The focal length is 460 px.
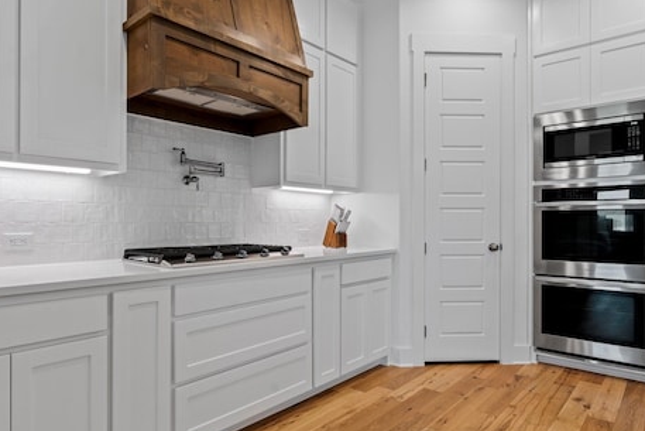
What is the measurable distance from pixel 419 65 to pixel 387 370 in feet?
7.72

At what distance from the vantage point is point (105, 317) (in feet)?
5.75

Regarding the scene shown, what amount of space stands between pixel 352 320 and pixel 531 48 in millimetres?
2552

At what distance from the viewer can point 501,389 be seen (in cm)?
312

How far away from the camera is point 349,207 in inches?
154

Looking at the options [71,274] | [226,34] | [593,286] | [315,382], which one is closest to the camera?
[71,274]

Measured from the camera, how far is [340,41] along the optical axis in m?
3.60

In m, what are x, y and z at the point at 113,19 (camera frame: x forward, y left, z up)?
(2.13, 0.98, 0.92)

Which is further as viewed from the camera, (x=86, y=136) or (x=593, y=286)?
(x=593, y=286)

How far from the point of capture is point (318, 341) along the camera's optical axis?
2.84 meters

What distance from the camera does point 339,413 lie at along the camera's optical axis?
2.69 meters

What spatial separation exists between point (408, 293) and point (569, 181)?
147 cm

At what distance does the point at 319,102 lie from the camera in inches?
133

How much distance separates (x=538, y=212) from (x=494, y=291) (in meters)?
0.70

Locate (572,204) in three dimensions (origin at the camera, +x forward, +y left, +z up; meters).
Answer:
(3.54, -1.86, 0.08)

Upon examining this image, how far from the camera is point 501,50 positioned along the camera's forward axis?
3693 mm

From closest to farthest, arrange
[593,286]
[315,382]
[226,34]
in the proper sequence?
[226,34] → [315,382] → [593,286]

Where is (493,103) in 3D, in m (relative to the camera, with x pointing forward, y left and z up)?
(3.67, -1.32, 0.86)

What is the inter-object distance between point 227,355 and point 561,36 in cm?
337

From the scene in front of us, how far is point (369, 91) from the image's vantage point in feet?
12.5

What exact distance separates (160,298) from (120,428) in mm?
538

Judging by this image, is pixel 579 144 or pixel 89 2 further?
pixel 579 144

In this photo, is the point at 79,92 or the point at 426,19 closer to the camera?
the point at 79,92
